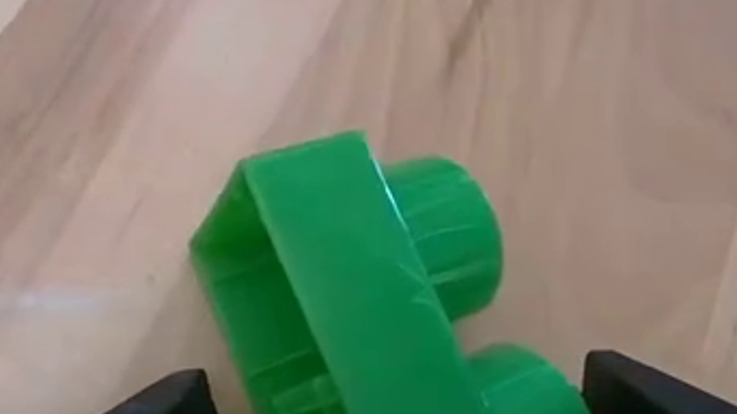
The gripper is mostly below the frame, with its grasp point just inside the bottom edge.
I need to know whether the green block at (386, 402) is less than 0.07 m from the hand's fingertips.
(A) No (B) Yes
(B) Yes
